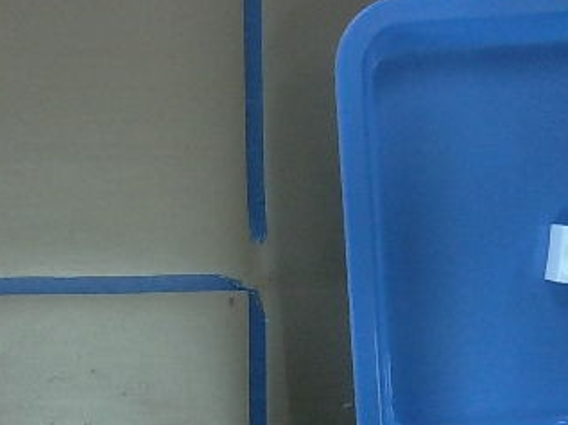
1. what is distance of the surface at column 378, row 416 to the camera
45.4 centimeters
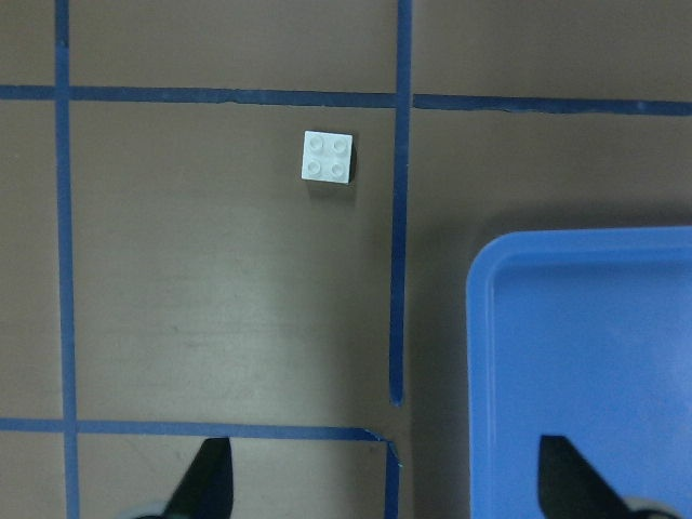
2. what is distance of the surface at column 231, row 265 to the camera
36.6 centimeters
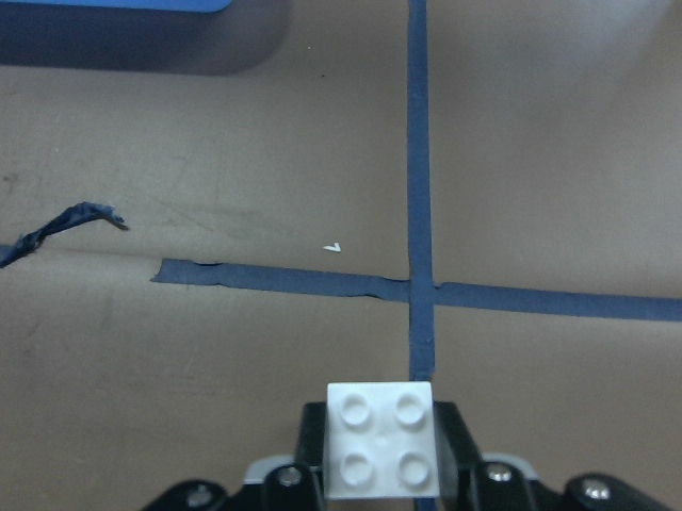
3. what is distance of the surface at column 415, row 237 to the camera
21.0 centimeters
